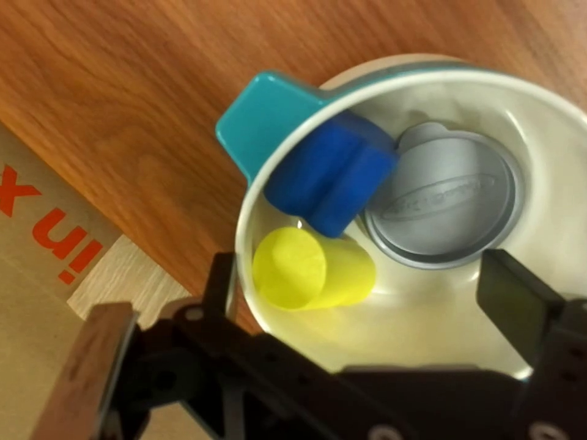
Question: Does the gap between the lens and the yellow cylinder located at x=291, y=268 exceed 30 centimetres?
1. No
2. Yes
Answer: 1

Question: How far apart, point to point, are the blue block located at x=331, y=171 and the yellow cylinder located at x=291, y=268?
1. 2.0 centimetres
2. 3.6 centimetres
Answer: 2

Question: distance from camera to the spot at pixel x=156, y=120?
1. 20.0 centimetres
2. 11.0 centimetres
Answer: 1

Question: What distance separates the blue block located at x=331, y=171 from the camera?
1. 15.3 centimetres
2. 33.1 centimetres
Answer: 1

